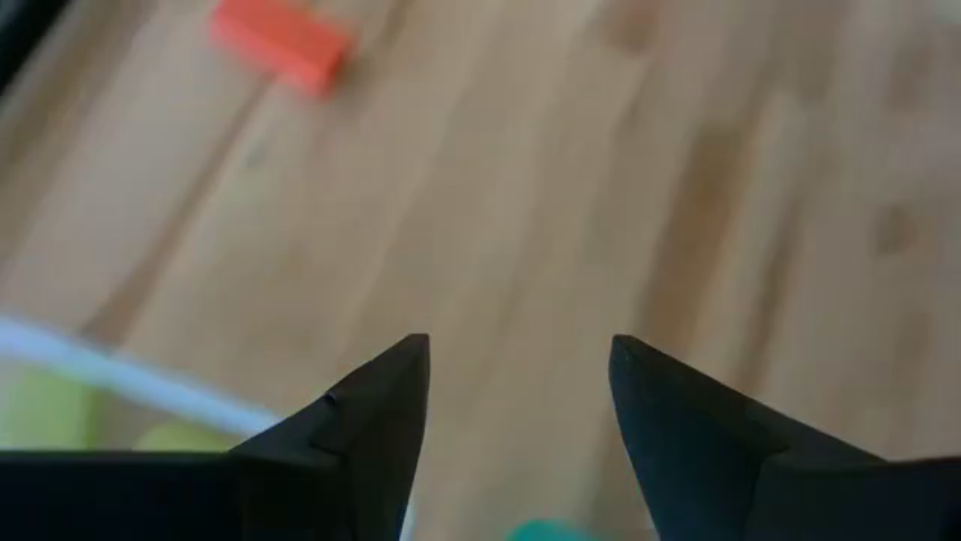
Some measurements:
Operator: In the image from the wrist camera, what shift lines the gripper up on the red block in cm? No need to be exact.
Robot: Move the gripper 10 centimetres left and 8 centimetres up.
Operator: Distance the end effector must still advance to draw level with the red block in cm? No need to be exact.
Robot: About 16 centimetres along the axis.
